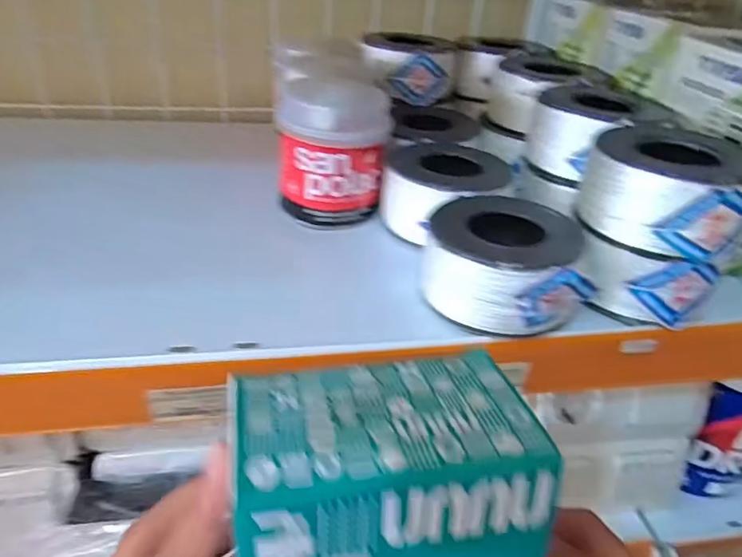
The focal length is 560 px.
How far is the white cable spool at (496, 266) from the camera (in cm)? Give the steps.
Endpoints: (420, 285), (592, 286)
Real size: about 9.2 cm
Size in pixels = sqrt((592 - 420)^2 + (286 - 285)^2) = 172 px
Depth = focal length * real size / size in pixels = 560 * 9.2 / 172 = 30.0 cm
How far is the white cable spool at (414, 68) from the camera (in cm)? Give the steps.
Endpoints: (363, 56), (456, 56)
Real size: about 8.2 cm
Size in pixels = 456 - 363 = 93 px
Depth = focal length * real size / size in pixels = 560 * 8.2 / 93 = 49.4 cm
